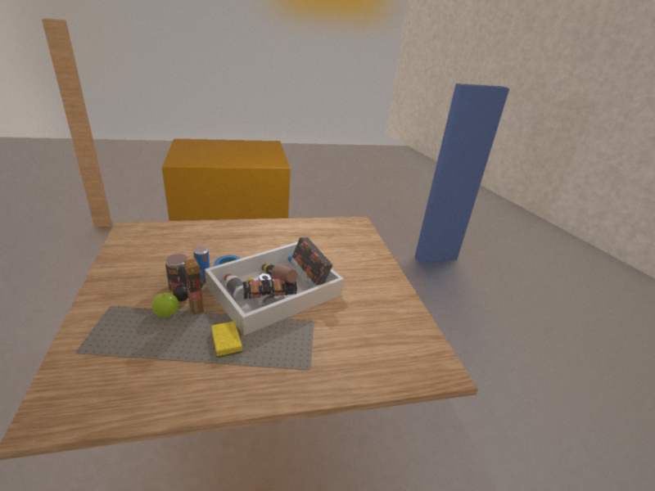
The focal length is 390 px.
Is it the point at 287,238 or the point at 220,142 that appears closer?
the point at 287,238

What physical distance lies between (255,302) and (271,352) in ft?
0.786

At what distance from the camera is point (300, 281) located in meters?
1.498

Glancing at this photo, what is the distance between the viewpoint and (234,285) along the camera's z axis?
136.4 centimetres

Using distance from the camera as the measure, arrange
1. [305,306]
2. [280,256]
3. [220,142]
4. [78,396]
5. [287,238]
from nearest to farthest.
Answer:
[78,396], [305,306], [280,256], [287,238], [220,142]

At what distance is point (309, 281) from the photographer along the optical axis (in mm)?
1466

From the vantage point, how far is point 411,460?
1751 millimetres

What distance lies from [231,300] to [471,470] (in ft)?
4.406

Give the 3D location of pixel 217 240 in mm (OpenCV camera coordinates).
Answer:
(-483, -20, 1711)

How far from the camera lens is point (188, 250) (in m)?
1.631

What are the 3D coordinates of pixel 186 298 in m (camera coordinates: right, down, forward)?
(-0.484, 0.181, 1.335)

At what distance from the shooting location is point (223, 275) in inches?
56.79

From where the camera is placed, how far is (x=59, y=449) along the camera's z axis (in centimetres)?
90.3

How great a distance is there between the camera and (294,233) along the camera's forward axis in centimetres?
182.5

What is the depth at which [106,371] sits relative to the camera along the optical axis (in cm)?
107.7

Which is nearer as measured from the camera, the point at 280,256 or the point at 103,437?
the point at 103,437

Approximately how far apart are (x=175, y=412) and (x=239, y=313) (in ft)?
1.082

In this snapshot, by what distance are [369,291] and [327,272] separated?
21.0 cm

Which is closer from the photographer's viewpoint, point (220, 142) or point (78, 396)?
point (78, 396)

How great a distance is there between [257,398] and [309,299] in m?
0.399

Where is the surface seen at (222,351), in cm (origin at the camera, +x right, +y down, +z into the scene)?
(-30.8, 31.0, 114.2)

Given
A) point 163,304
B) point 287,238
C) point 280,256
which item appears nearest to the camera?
point 163,304

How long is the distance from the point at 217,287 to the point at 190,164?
1.169 m
